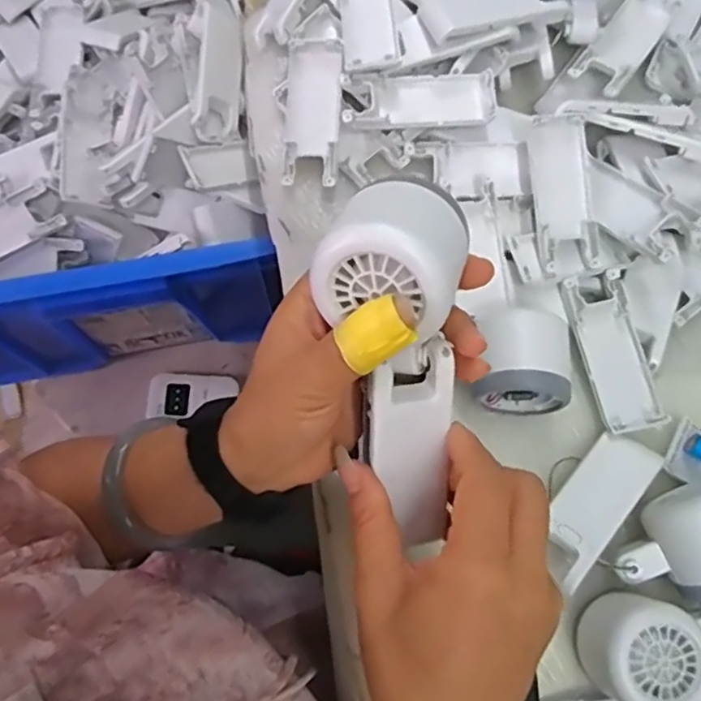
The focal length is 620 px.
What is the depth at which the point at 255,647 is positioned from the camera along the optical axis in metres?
0.335

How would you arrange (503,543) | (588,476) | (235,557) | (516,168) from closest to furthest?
(503,543) → (588,476) → (516,168) → (235,557)

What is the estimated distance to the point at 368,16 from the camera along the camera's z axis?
43.9cm

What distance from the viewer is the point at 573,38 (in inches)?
17.87

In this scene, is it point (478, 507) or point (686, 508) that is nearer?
point (478, 507)

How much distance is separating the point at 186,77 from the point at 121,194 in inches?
4.24

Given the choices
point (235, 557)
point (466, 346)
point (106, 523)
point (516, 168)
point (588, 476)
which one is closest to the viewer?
point (466, 346)

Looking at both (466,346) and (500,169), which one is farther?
(500,169)

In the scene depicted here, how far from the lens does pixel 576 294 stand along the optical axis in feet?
1.356

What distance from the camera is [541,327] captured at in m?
0.378

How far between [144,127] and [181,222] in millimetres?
79

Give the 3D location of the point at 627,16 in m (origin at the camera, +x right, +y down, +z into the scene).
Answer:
(0.211, -0.255, 0.473)

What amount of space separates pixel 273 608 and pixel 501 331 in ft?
0.846

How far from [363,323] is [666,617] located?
0.243 meters

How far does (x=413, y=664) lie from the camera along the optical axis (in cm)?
23.3

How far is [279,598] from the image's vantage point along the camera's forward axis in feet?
1.515

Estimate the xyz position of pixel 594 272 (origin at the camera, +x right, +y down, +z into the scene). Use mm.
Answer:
(164, -53, 417)

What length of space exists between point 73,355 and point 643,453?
54.5 centimetres

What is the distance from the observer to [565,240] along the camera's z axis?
1.359 feet

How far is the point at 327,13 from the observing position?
0.455 meters

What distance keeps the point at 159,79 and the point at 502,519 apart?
1.416ft

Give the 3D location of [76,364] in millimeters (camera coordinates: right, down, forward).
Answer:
(-297, 15, 673)

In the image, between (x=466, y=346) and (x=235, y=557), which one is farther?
(x=235, y=557)
